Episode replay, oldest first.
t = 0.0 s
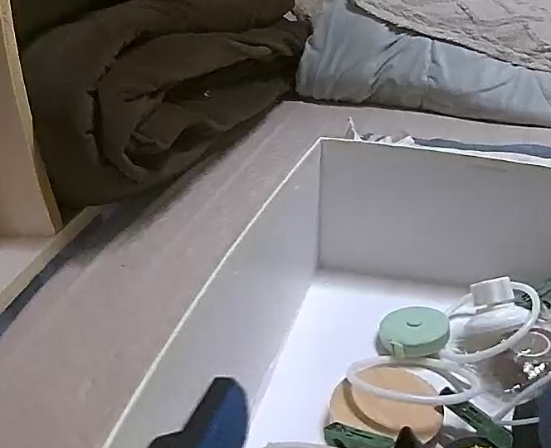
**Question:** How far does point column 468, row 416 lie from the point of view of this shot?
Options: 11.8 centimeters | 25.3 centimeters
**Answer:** 25.3 centimeters

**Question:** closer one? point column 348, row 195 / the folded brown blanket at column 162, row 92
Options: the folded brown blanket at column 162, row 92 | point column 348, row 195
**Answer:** point column 348, row 195

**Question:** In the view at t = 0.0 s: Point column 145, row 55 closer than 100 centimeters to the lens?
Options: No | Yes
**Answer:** Yes

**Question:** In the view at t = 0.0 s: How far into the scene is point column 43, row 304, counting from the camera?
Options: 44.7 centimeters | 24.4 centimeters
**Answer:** 44.7 centimeters

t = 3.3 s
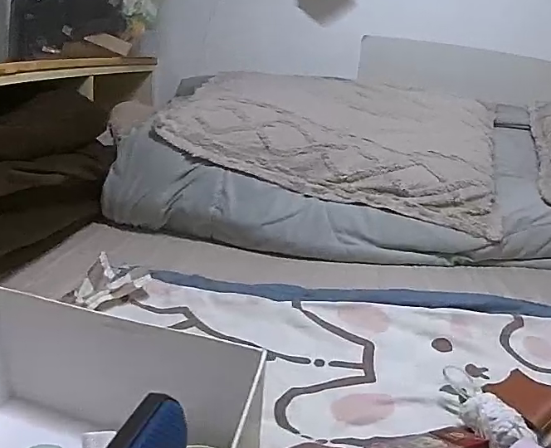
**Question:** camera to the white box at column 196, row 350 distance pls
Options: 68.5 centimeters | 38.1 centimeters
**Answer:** 38.1 centimeters

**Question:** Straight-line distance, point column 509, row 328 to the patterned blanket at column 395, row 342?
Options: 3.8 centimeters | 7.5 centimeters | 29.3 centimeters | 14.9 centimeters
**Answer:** 14.9 centimeters

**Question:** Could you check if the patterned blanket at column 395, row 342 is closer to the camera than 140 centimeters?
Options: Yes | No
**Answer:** Yes

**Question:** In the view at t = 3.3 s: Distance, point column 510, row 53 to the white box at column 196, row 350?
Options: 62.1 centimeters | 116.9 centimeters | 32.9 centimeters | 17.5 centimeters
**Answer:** 116.9 centimeters

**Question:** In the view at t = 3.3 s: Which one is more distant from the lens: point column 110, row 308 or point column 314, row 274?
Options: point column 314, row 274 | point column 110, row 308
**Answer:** point column 314, row 274

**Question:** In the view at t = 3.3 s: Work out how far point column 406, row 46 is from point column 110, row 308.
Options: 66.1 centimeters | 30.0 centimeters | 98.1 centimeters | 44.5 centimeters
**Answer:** 98.1 centimeters

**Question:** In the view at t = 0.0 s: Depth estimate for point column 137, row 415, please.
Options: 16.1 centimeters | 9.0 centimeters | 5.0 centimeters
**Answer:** 16.1 centimeters

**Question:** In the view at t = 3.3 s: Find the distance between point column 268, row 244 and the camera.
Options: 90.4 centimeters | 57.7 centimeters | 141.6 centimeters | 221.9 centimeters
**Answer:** 90.4 centimeters

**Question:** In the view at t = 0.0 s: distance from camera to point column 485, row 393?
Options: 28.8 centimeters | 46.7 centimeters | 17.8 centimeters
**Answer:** 28.8 centimeters

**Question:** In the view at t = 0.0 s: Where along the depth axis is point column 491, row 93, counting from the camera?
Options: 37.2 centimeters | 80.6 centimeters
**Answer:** 80.6 centimeters

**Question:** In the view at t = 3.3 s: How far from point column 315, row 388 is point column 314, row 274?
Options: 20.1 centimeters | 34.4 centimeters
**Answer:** 34.4 centimeters

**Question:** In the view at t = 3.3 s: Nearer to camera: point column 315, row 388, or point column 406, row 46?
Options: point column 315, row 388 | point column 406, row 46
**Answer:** point column 315, row 388

